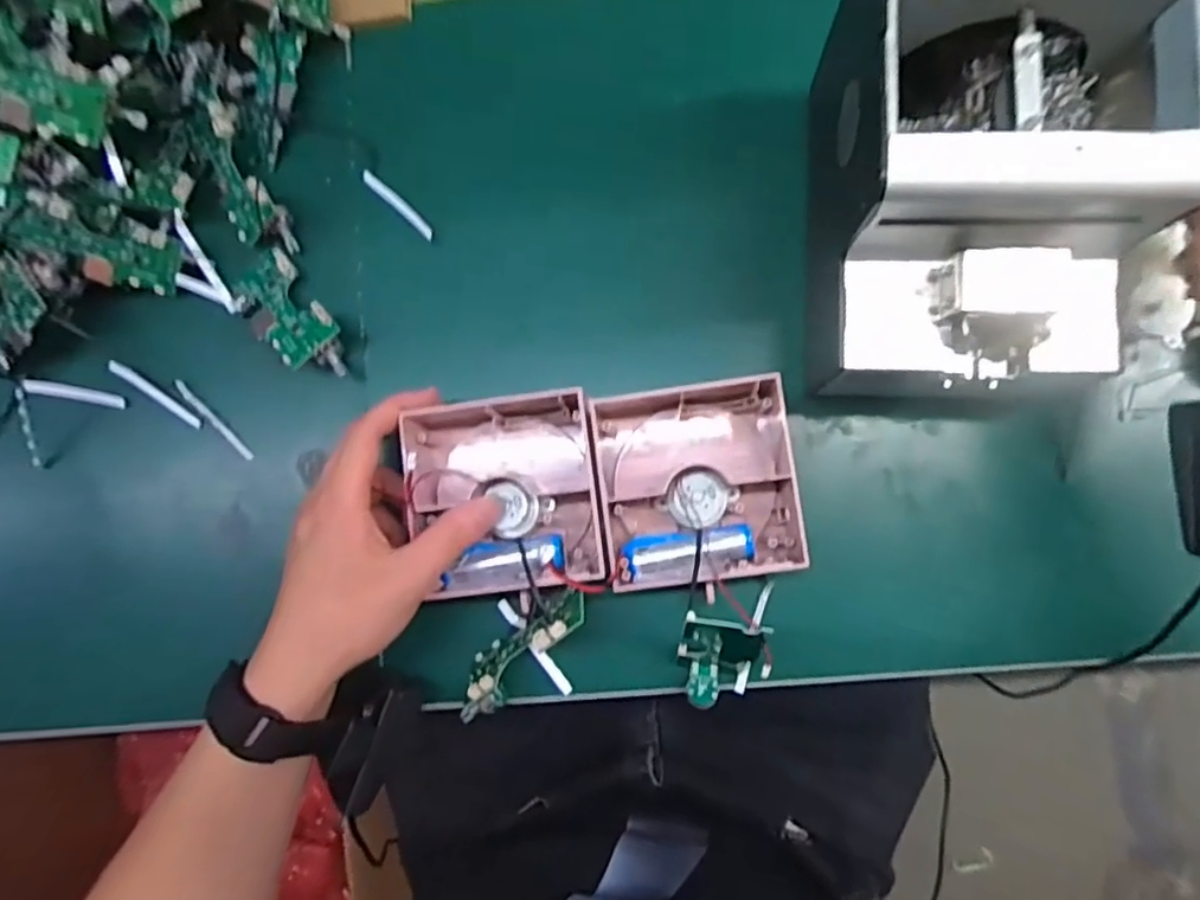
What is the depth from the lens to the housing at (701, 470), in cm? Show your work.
Edges: (601, 497), (795, 468)
Physical size parallel to the image plane ≈ 10.6 cm
Size in the image = √((795 - 601)² + (497 - 468)²) = 196 px
Focal length ≈ 720 px
Depth = focal length · physical size / size in the image = 720 · 10.6 / 196 = 38.9 cm
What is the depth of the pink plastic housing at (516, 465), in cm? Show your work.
Edges: (405, 506), (597, 483)
Physical size parallel to the image plane ≈ 10.7 cm
Size in the image = √((597 - 405)² + (506 - 483)²) = 193 px
Depth = focal length · physical size / size in the image = 720 · 10.7 / 193 = 39.9 cm
